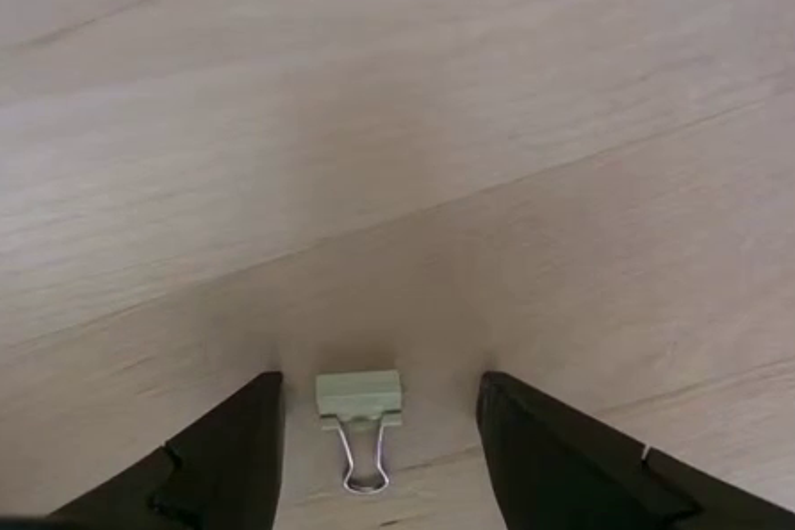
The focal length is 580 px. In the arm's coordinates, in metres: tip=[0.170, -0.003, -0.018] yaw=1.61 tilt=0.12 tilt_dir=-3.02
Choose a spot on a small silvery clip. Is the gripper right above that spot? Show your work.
Small silvery clip: at (357, 397)
Spot straight below the gripper: (366, 397)
Offset right in the image ≈ -0.003 m
Offset up in the image ≈ 0.002 m
Image right, in the arm's axes = (cos(yaw), sin(yaw)) = (cos(1.61), sin(1.61)) = (-0.039, 0.999)
Image up, in the arm's axes = (-sin(yaw), cos(yaw)) = (-0.999, -0.039)
Move = offset right × image right + offset up × image up = -0.003 × (-0.039, 0.999) + 0.002 × (-0.999, -0.039) = (-0.002, -0.003) m
Target = tip + move = (0.170, -0.003) + (-0.002, -0.003) = (0.168, -0.006) m
Distance to move = √((-0.002)² + (-0.003)²) = 0.004 m
Lined up (within 0.02 m)? 0.004 < 0.02, so yes
